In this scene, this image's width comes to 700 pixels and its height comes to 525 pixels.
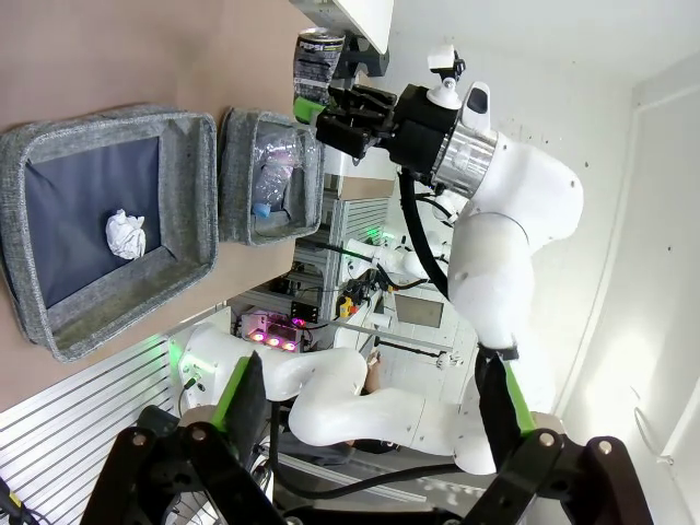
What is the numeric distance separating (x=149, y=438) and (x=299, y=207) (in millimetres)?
704

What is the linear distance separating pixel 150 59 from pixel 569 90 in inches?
149.24

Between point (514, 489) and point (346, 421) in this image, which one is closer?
point (514, 489)

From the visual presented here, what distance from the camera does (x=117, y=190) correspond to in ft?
1.300

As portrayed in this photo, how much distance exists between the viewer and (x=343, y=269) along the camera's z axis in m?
2.061

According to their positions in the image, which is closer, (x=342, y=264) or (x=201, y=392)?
(x=201, y=392)

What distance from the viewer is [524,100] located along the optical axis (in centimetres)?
324.4

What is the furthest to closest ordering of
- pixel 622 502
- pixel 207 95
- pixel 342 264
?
pixel 342 264 → pixel 207 95 → pixel 622 502

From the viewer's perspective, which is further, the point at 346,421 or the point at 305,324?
the point at 305,324

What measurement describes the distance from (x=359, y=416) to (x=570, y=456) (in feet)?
2.101

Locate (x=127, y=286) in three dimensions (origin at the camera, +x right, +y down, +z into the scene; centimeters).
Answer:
(-27.1, 1.9, 44.1)

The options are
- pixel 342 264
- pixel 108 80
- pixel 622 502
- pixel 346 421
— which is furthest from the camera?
pixel 342 264

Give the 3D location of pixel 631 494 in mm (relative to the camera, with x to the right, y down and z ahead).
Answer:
(70, 55, 68)

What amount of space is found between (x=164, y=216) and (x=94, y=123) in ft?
0.665

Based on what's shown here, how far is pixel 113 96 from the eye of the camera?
34.9cm

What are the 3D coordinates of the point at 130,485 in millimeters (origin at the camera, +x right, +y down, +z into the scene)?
(-52, 52, 77)

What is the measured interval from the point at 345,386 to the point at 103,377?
1.508 feet

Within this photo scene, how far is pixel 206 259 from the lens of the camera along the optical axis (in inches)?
19.80

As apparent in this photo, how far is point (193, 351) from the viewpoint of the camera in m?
0.820

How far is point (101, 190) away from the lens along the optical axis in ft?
1.232

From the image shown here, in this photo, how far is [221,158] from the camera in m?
0.540

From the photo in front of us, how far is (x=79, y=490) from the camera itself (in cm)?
53.8

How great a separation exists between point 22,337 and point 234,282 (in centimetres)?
44.0
